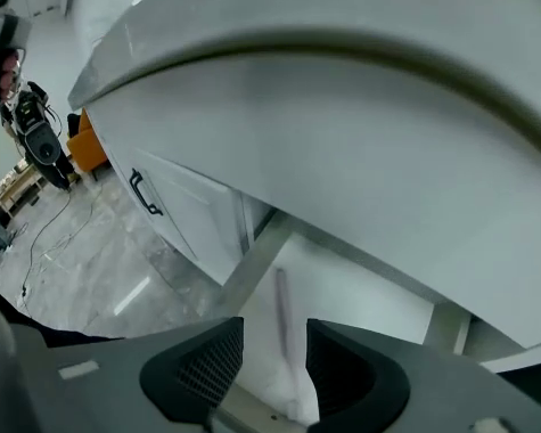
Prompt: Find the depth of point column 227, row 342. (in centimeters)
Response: roughly 7.3cm

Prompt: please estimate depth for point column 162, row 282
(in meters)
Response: roughly 0.769m

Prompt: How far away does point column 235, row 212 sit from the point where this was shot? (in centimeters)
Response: roughly 17.2cm

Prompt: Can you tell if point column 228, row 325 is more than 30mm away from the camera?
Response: yep

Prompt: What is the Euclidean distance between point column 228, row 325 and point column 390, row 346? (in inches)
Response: roughly 2.9in

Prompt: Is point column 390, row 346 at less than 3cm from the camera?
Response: nope

